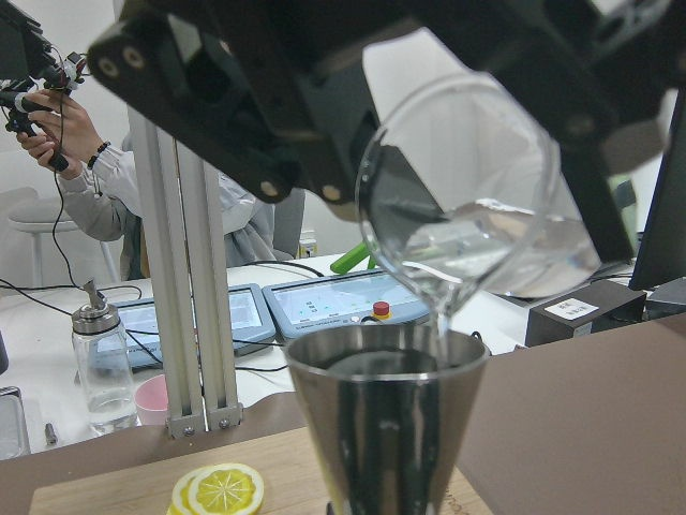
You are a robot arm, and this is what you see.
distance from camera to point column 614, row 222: 0.122 m.
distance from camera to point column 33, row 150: 0.929 m.
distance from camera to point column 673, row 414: 0.508 m.
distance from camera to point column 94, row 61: 0.125 m.
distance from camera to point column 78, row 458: 0.448 m.
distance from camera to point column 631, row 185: 0.119 m.
